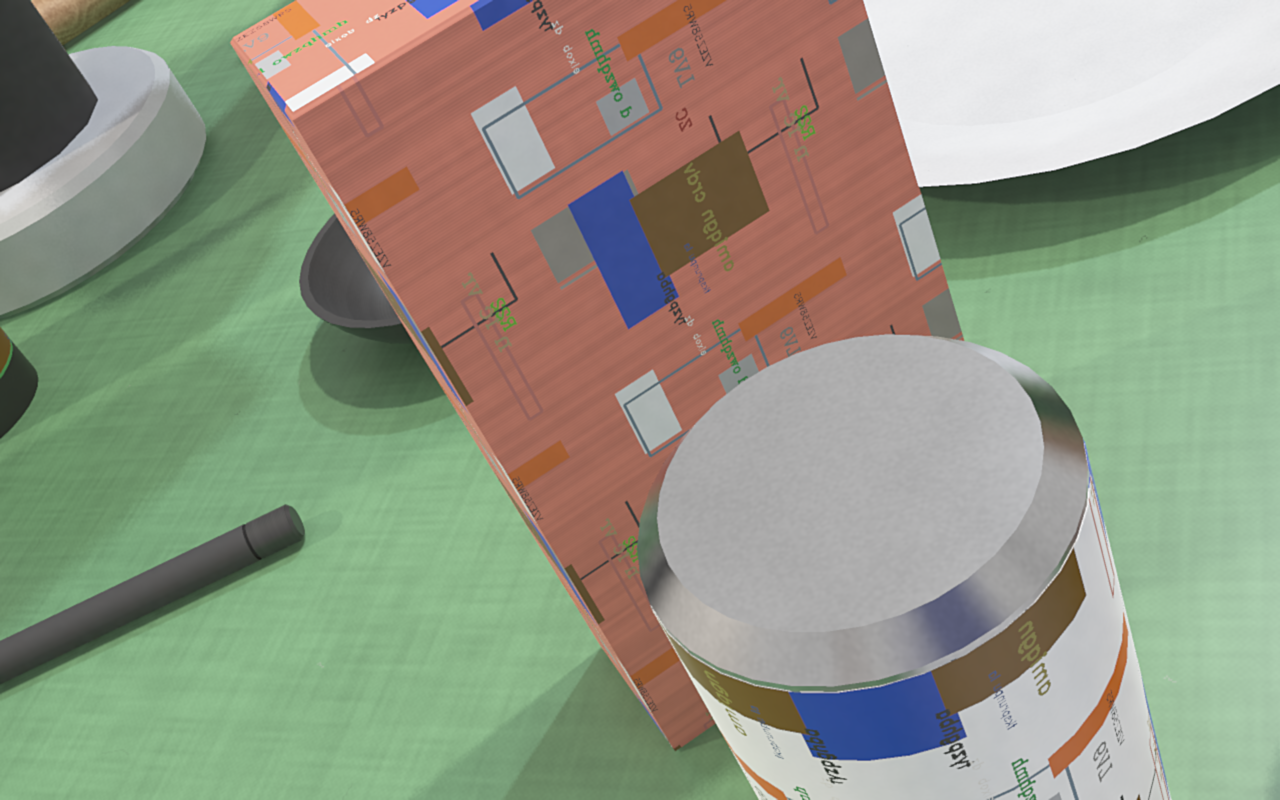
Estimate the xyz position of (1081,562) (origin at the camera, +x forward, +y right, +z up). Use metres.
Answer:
(0.164, 0.047, -0.017)

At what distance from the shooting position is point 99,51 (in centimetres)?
63.7

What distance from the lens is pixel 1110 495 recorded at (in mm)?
329

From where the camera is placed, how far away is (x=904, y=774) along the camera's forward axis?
168 mm

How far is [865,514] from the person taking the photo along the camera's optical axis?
0.168m

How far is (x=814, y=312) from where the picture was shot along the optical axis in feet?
0.917

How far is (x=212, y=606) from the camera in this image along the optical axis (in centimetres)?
41.0

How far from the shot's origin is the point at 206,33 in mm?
704

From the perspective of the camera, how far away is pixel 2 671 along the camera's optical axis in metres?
0.412

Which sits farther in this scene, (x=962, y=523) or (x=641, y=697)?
(x=641, y=697)

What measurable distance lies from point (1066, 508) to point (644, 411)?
4.71 inches

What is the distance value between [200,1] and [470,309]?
553 millimetres

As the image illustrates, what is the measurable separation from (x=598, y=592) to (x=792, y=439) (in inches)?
4.58

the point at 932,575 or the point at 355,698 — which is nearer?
the point at 932,575

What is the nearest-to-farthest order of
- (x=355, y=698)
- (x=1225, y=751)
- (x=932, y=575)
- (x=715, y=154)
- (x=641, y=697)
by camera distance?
(x=932, y=575)
(x=715, y=154)
(x=1225, y=751)
(x=641, y=697)
(x=355, y=698)

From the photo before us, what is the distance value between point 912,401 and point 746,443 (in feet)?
0.066

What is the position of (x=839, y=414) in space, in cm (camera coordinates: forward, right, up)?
(18.1, 2.4, -0.2)

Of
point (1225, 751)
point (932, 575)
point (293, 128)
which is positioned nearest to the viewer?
point (932, 575)

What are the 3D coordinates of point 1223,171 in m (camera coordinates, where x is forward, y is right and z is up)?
(0.390, 0.149, 0.058)

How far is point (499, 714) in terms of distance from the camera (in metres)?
0.347

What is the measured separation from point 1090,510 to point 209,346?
0.392m

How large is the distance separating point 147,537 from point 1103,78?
30.3 cm

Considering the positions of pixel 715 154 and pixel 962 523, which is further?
pixel 715 154
